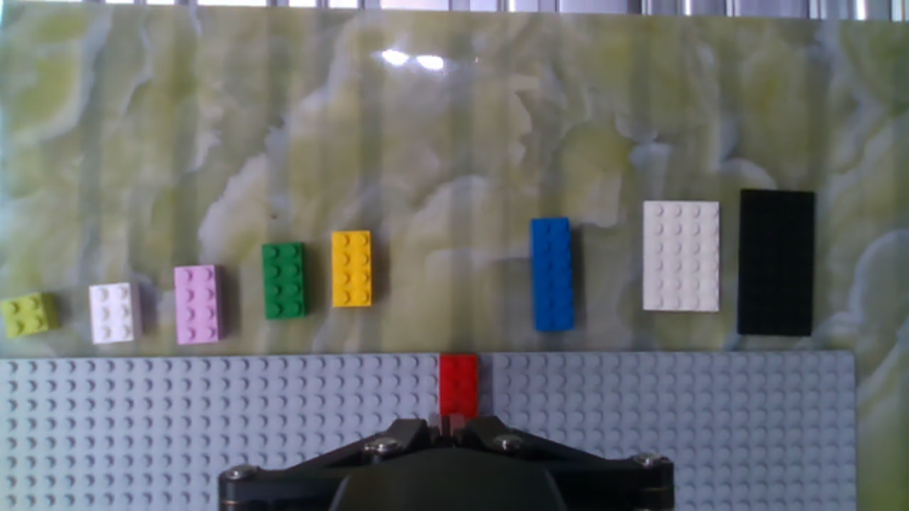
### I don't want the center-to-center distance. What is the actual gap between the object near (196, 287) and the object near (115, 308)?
about 0.7 inches

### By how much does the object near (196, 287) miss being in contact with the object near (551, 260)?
about 5.1 inches

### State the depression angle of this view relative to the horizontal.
about 88 degrees

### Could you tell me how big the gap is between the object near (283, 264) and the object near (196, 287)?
about 0.7 inches

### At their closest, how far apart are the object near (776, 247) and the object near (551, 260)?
about 2.9 inches

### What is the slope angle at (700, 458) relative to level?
about 1 degree

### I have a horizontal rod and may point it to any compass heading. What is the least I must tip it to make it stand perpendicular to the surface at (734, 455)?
about 89 degrees

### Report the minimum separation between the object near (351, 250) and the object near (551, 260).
about 2.7 inches

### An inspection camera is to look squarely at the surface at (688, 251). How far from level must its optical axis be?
about 88 degrees

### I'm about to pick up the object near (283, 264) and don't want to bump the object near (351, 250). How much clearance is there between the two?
about 0.4 inches

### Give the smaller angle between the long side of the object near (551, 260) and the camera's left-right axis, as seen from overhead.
about 87 degrees

